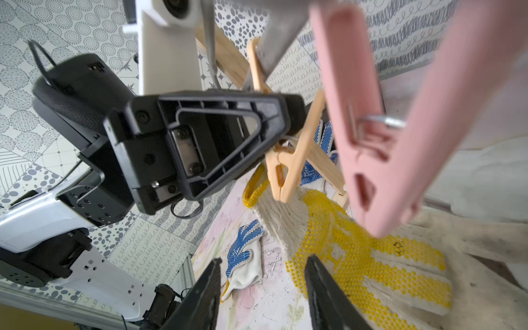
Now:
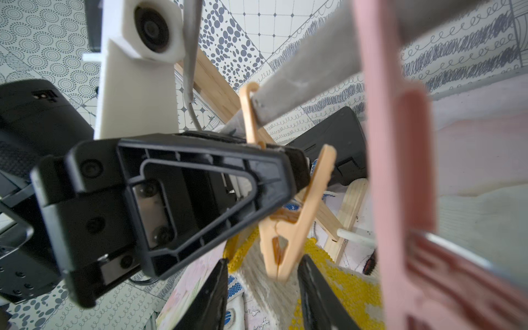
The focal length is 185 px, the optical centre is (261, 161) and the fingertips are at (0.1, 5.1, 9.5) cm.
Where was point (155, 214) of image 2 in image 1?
[189, 153]
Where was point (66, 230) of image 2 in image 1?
[132, 159]
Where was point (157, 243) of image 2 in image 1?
[192, 173]
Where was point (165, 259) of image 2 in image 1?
[199, 185]
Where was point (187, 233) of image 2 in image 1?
[213, 164]
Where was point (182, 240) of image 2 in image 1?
[209, 169]
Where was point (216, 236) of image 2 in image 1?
[233, 165]
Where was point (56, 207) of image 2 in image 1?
[123, 144]
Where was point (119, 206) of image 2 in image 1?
[163, 146]
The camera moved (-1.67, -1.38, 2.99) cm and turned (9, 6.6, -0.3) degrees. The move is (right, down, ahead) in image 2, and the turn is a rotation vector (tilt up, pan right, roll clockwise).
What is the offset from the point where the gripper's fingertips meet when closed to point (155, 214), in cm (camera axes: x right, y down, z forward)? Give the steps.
In image 1: (189, 153)
Lens distortion: small, but non-square pixels can throw off triangulation
Depth by eye ≈ 9.1 cm
Right of the camera ≈ -5.2 cm
Down from the camera ≈ 2.4 cm
From the fingertips = (right, down, depth) − fingertips = (-5.2, 2.4, 9.1) − (0.1, 5.1, 9.5) = (-5.3, -2.7, -0.4) cm
If I closed now, would that point be between the fingertips? no
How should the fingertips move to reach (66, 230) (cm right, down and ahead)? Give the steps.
In image 1: (132, 159)
Lens distortion: small, but non-square pixels can throw off triangulation
Depth by eye ≈ 7.8 cm
Right of the camera ≈ -8.2 cm
Down from the camera ≈ 2.7 cm
From the fingertips = (right, down, depth) − fingertips = (-8.2, 2.7, 7.8) − (0.1, 5.1, 9.5) = (-8.3, -2.4, -1.7) cm
If I closed now, would that point be between the fingertips? no
